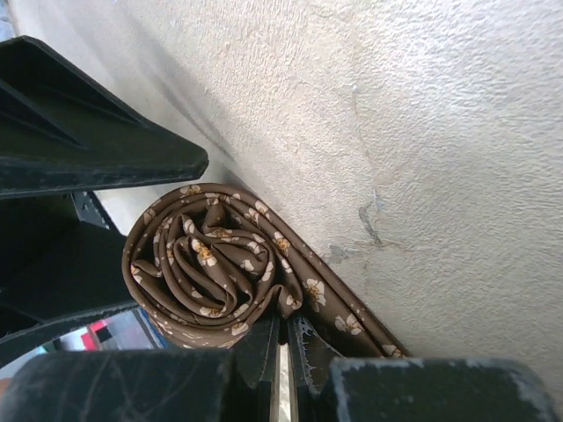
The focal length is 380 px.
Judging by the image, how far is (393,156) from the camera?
0.089m

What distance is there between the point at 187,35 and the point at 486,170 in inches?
4.42

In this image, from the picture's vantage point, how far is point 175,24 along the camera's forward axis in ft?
0.463

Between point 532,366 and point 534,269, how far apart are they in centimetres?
2.5

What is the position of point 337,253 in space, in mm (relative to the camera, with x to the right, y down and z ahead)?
(18, 14, 120)

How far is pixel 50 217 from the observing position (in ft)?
0.621

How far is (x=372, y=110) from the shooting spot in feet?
0.291

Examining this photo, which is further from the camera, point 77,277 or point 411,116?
point 77,277

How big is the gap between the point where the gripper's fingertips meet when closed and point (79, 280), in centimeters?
10.1

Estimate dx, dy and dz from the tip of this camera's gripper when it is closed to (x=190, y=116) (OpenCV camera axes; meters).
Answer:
(-0.039, -0.078, 0.016)

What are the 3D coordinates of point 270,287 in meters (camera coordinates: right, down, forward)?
(-0.004, 0.026, 0.130)

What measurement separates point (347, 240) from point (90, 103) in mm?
106

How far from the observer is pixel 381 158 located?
0.303ft

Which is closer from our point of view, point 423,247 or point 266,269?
point 423,247

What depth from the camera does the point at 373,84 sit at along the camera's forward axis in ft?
0.281

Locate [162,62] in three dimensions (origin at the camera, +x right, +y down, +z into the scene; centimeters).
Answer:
(-5.0, -6.2, 16.2)

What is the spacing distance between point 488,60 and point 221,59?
0.087 m

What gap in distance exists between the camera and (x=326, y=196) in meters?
0.113

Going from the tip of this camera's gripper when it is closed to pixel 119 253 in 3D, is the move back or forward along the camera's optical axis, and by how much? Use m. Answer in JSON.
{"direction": "forward", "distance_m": 0.046}

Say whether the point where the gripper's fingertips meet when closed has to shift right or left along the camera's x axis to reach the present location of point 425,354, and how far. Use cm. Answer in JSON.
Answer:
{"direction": "right", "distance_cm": 4.0}

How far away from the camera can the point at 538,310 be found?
76 mm

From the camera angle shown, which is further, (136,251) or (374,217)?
(136,251)

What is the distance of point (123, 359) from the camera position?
33mm

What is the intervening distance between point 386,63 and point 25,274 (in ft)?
0.601

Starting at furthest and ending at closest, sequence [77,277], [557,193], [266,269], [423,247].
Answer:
[77,277] → [266,269] → [423,247] → [557,193]

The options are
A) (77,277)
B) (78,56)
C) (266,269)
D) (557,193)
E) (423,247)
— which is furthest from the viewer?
(78,56)

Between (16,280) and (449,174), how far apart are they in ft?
0.622
